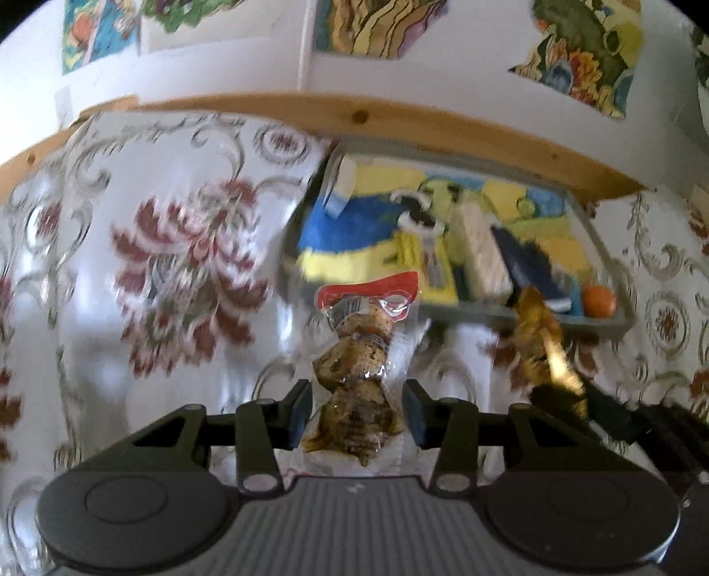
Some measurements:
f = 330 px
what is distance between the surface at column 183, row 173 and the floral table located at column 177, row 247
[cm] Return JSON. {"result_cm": 7.9}
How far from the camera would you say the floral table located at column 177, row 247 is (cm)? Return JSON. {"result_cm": 24.6}
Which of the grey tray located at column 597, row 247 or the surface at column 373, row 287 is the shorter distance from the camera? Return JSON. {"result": "surface at column 373, row 287"}
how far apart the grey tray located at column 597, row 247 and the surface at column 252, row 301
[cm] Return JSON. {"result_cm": 40.7}
